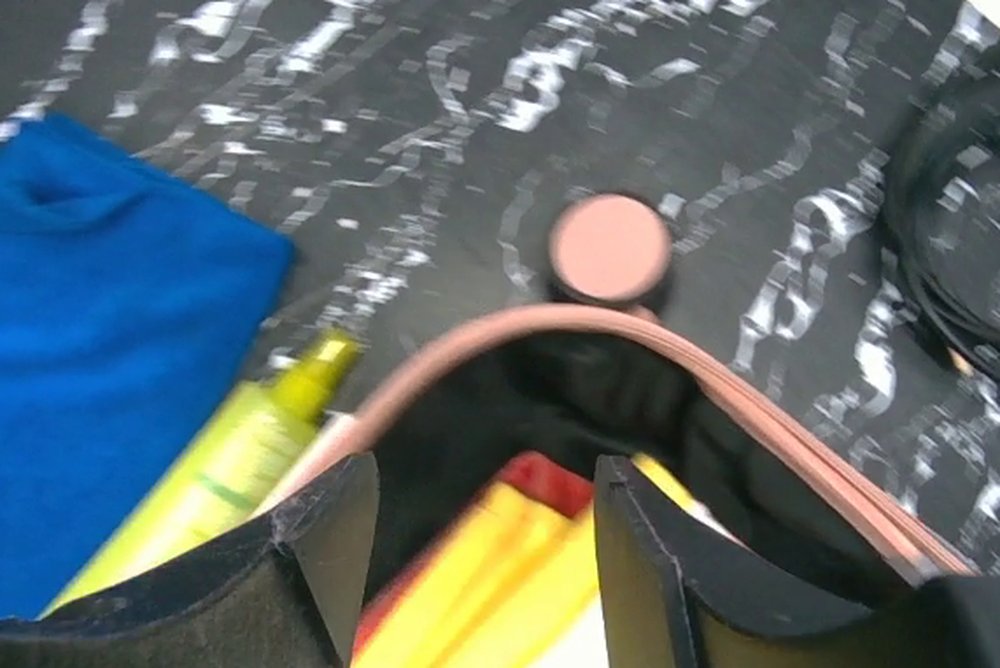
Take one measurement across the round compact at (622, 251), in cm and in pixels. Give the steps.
True size ≈ 5.1 cm
Endpoints: (551, 241), (670, 259)
Size in the image = √((670 − 551)² + (259 − 241)²) = 120 px
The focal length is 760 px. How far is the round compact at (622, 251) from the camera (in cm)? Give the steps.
Distance from the camera = focal length × true size / size in the image = 760 × 5.1 / 120 = 32.3 cm
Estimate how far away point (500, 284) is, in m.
0.37
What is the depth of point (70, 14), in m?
0.37
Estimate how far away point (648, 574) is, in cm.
8.9
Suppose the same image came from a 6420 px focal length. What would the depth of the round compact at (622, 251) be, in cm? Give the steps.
Distance from the camera = focal length × true size / size in the image = 6420 × 5.1 / 120 = 272.8 cm
